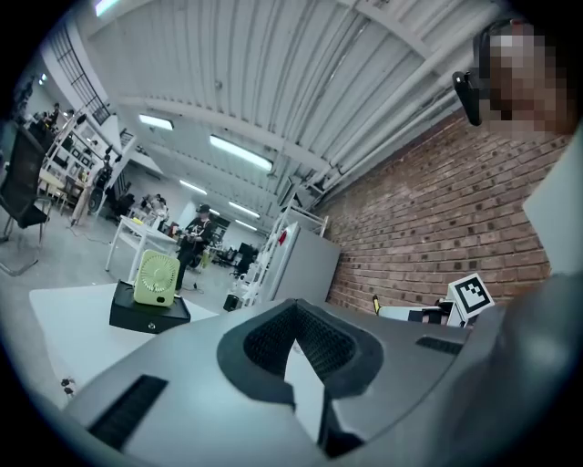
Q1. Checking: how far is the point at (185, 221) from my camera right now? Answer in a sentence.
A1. From where the picture was taken, the point at (185, 221) is about 4.36 m away.

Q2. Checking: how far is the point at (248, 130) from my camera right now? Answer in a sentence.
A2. From where the picture was taken, the point at (248, 130) is about 1.82 m away.

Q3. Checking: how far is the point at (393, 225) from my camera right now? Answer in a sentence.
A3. From where the picture was taken, the point at (393, 225) is about 0.94 m away.

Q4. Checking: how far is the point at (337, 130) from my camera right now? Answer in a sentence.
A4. From where the picture was taken, the point at (337, 130) is about 1.56 m away.

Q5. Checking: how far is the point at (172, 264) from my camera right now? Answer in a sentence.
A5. From where the picture was taken, the point at (172, 264) is about 0.37 m away.

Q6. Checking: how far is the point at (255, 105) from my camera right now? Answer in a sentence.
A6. From where the picture was taken, the point at (255, 105) is about 1.52 m away.

